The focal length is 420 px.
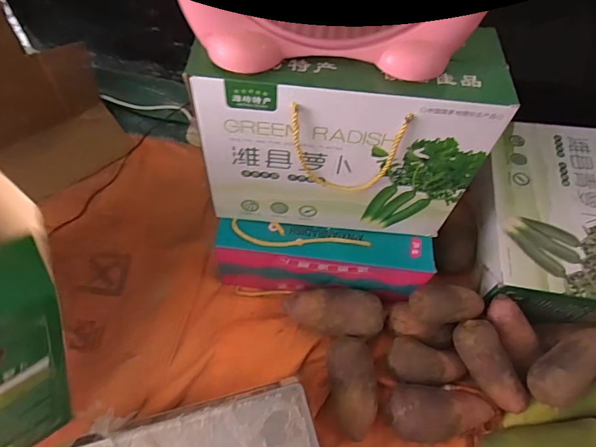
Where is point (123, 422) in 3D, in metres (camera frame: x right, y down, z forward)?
(-0.228, 0.260, 0.551)

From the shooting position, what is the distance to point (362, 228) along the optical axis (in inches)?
25.89

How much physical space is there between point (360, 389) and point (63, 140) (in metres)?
0.751

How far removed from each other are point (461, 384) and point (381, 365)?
5.16 inches

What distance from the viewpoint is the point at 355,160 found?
53.7cm

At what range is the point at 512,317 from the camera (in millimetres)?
646

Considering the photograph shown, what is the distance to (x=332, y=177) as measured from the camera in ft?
1.852

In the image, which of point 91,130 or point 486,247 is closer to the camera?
point 486,247

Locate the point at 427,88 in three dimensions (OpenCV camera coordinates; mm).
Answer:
(140, -147, 458)

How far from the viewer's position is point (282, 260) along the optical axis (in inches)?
25.64

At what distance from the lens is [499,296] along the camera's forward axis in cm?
65.8

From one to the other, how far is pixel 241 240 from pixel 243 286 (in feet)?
0.451

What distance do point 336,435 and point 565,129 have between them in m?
0.683

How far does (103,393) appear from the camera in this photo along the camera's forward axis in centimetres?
65.0

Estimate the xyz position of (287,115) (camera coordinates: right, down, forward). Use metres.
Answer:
(-0.012, -0.123, 0.479)

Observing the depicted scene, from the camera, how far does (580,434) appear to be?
58.6 centimetres

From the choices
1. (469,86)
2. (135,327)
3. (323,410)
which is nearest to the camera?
(469,86)

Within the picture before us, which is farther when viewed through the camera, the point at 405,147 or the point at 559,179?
the point at 559,179

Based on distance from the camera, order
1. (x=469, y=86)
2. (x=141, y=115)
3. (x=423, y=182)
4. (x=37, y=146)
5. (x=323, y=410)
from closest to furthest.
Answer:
(x=469, y=86)
(x=423, y=182)
(x=323, y=410)
(x=37, y=146)
(x=141, y=115)

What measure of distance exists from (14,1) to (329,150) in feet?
2.569

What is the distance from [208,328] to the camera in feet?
2.302

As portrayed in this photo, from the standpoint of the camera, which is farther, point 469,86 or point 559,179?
point 559,179

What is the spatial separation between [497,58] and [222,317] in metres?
0.547
